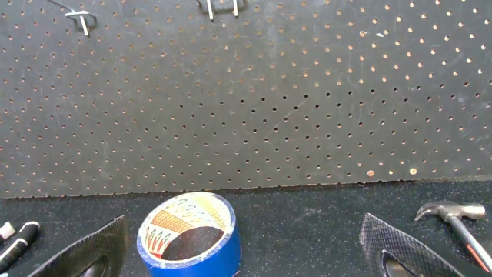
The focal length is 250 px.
Query: If x were measured rightward from the left edge, which of the pegboard located at <320, 91> and the image centre would have the higher x, the object or the centre?
(A) the object (B) the centre
Result: A
Query: Would you agree or disagree with calling it a mistake to say the tape roll is right of the gripper from the camera's view?
(A) agree (B) disagree
Result: A
